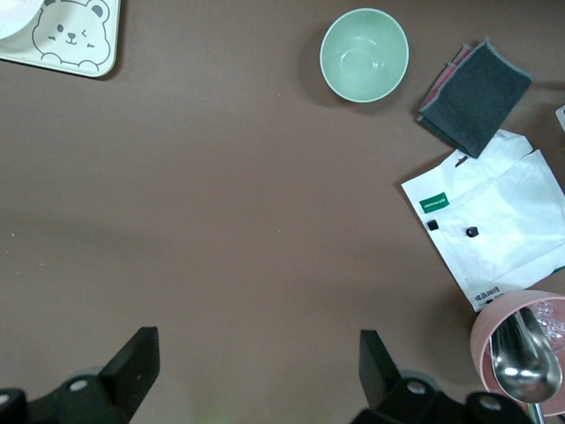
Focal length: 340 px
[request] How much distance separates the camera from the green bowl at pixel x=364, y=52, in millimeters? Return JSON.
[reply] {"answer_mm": 500}
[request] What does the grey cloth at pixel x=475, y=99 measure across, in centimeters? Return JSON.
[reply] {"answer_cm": 14.3}
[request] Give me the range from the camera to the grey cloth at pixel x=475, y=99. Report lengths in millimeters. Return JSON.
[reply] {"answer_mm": 508}
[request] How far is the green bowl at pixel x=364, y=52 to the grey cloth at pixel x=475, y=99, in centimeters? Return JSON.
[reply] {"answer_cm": 18.1}
